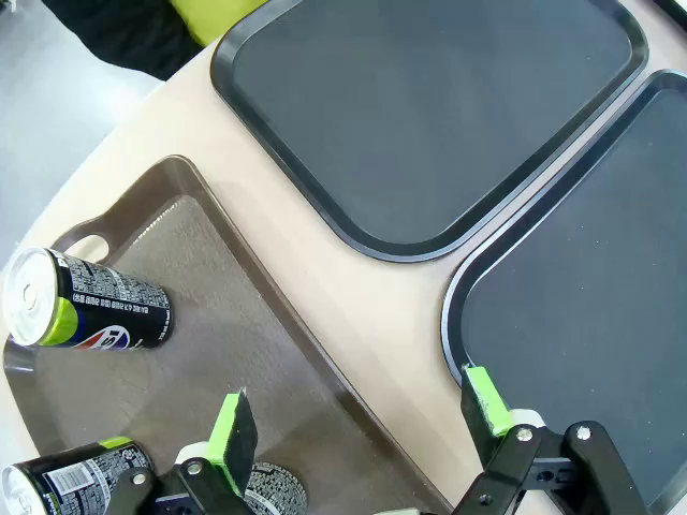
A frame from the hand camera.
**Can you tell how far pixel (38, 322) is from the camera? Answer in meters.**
roughly 0.145 meters

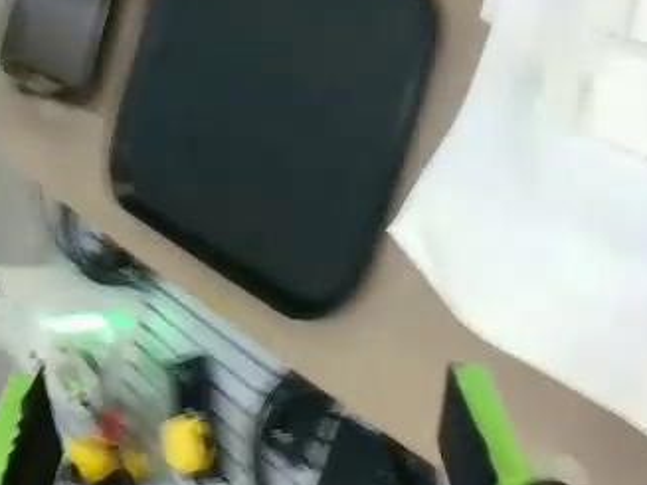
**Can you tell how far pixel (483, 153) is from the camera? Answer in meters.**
roughly 0.349 meters

